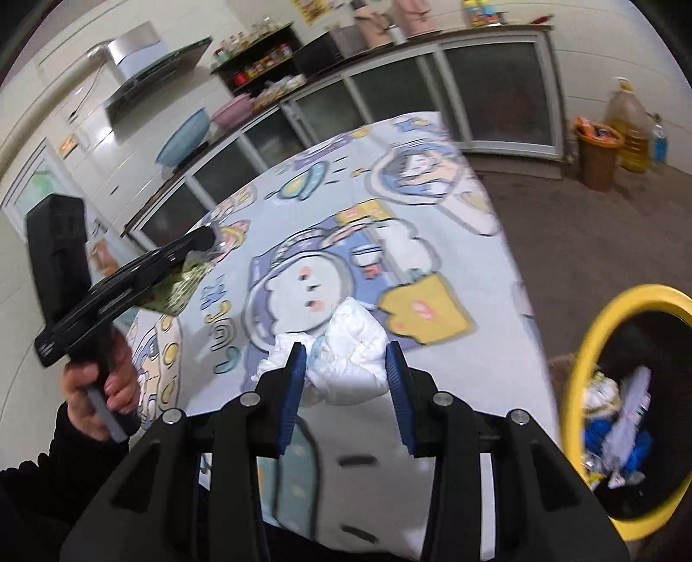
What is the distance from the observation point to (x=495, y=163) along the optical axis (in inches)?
43.06

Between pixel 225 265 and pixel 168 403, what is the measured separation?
0.28 m

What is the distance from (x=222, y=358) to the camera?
310 mm

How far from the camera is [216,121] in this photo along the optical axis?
1.57 m

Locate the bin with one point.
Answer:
(622, 389)

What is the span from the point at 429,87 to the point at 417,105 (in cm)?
13.9

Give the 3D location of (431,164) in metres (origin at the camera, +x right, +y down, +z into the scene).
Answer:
(0.139, -0.188, 0.388)

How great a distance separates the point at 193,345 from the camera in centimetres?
35.9

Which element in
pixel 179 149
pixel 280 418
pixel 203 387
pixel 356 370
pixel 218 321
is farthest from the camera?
pixel 179 149

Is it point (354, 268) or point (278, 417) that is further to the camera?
point (354, 268)

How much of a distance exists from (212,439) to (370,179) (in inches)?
17.34

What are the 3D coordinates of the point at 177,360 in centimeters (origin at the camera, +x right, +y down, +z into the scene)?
(-27.7, 13.1, 35.9)

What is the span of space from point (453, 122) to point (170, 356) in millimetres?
1418

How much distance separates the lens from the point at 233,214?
26.19 inches

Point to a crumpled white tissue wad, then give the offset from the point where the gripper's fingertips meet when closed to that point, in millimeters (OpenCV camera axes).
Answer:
[348, 354], offset (0, -3, -11)

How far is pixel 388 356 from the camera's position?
0.379 feet

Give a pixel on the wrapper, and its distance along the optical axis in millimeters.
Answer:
(181, 285), 168 millimeters

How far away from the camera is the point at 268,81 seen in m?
1.64

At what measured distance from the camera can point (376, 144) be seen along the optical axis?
531 mm

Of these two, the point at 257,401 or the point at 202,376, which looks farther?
the point at 202,376
